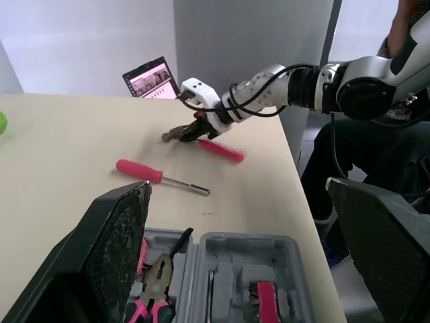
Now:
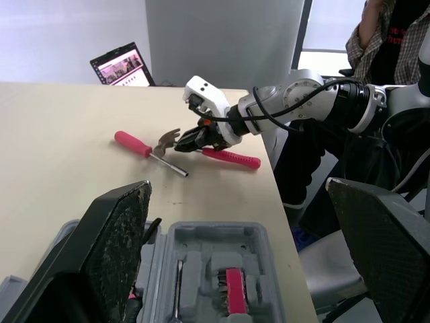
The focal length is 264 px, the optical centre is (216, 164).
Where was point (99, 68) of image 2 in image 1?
[130, 81]
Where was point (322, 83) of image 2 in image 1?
moved
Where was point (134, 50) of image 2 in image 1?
[163, 64]
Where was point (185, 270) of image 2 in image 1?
[216, 280]
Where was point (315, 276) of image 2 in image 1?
[345, 295]
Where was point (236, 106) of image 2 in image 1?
moved
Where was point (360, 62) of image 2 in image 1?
hidden
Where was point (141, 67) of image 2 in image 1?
[169, 80]
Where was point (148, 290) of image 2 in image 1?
[181, 298]
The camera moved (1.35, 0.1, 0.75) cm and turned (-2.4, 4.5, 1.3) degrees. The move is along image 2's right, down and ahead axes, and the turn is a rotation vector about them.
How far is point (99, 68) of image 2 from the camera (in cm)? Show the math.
In image 1: (130, 81)
Lens distortion: small
Without the rotation = (130, 81) rotated by (2.4, -4.5, -1.3) degrees = (103, 68)
Shift in x = 103 - 99 = 4 px, too small to triangulate
Depth by eye ≈ 88.3 cm
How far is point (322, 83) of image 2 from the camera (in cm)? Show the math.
In image 1: it moved, so can't triangulate
Depth by eye ≈ 32.3 cm
